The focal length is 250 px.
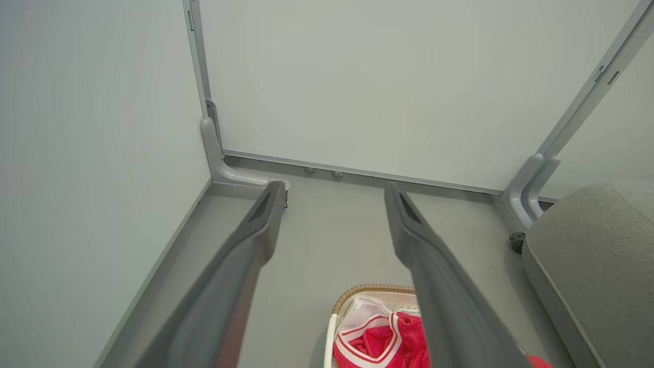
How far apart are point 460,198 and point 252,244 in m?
0.95

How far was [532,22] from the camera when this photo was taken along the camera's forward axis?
0.53 metres

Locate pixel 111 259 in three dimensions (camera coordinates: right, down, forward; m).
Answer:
(-0.319, 0.124, 0.351)

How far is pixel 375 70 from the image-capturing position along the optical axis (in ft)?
1.98

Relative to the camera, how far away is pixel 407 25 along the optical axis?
541 millimetres

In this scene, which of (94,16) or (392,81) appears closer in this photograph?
(94,16)

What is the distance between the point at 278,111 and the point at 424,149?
0.43 m

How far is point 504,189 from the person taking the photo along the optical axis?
0.82 meters

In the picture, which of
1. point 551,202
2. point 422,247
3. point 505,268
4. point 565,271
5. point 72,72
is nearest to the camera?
point 422,247

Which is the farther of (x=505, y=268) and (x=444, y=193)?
(x=444, y=193)

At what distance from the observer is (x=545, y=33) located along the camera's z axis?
1.764 feet

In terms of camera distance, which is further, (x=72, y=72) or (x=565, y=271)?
(x=565, y=271)

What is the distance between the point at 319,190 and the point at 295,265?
0.27 meters

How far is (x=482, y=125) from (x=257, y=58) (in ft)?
2.02

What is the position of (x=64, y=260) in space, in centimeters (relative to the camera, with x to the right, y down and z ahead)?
(-31.0, 10.1, 27.3)

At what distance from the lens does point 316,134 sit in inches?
28.29

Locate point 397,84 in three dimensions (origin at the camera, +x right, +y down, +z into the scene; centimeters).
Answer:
(17.1, -22.6, 62.2)

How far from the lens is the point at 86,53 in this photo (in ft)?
0.86

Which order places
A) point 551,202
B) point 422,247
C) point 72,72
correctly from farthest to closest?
point 551,202 → point 72,72 → point 422,247

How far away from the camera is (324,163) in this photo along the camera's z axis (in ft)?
2.57

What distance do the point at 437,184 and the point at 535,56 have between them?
16.36 inches

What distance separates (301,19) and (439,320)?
61.5 cm

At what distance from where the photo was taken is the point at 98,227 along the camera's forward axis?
32.1cm
